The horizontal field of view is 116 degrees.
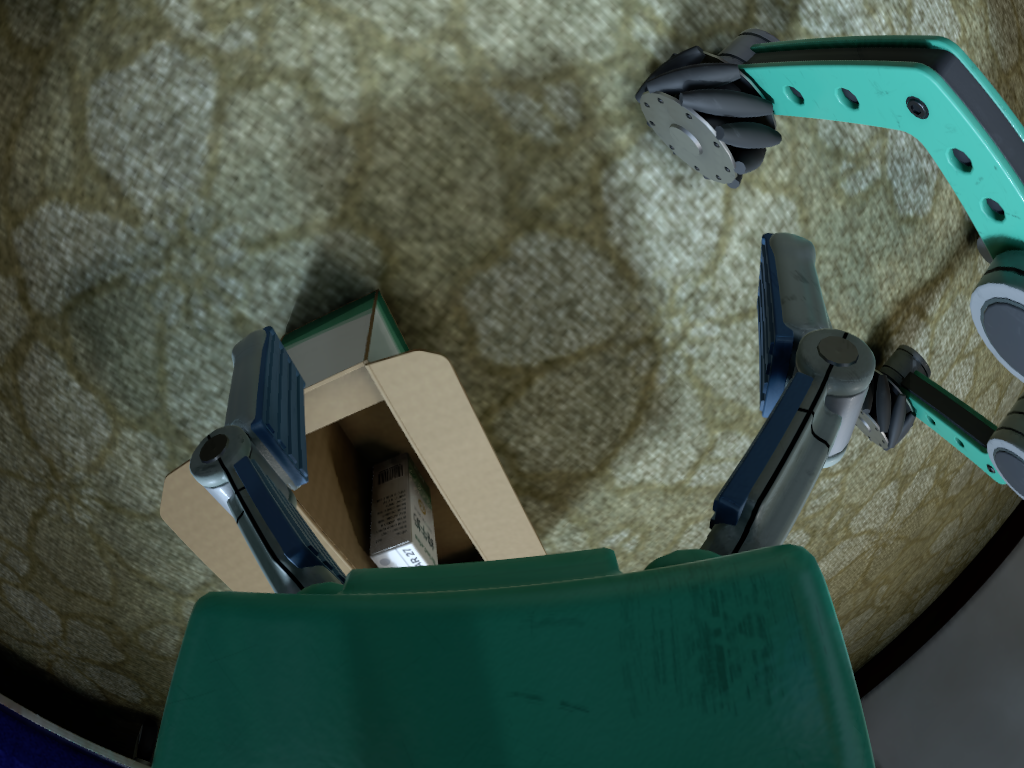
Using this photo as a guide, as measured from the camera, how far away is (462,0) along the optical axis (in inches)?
12.15

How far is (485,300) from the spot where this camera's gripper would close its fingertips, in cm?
31.1

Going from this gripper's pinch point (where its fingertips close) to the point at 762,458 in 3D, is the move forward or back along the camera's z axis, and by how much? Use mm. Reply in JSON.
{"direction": "back", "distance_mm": 60}

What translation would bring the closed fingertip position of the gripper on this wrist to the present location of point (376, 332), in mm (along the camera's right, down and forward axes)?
(-92, -17, 210)

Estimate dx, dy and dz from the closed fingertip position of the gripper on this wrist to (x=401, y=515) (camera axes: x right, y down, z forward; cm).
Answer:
(-9.2, 12.8, 28.1)

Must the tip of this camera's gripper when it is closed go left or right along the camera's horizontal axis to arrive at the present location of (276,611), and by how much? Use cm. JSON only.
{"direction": "left", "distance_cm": 2.5}

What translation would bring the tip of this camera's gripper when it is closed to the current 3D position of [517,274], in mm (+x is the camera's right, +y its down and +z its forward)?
(5, -75, 300)

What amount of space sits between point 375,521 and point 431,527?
0.196 feet

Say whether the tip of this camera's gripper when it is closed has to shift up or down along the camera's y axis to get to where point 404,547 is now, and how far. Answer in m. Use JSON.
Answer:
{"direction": "down", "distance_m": 0.147}

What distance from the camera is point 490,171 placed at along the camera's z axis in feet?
1.246

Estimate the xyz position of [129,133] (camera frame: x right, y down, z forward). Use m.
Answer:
(-0.313, -0.205, 0.295)

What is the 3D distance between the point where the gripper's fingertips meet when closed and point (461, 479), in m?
0.225

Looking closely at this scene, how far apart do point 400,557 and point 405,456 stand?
4.65 inches

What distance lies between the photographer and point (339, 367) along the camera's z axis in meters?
0.293

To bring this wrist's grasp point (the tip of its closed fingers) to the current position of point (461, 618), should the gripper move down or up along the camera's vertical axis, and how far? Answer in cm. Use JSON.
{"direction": "down", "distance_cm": 4.0}

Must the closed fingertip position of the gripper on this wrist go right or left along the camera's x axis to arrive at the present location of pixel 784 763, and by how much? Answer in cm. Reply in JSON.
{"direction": "right", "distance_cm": 2.1}

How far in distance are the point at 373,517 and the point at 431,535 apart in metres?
0.056

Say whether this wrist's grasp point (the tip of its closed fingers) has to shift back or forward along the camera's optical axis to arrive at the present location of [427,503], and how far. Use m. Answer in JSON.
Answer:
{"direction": "forward", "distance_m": 0.348}

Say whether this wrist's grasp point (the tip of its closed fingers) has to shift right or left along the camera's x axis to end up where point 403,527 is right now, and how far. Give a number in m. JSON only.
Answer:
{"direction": "left", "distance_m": 0.088}

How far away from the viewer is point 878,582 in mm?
927
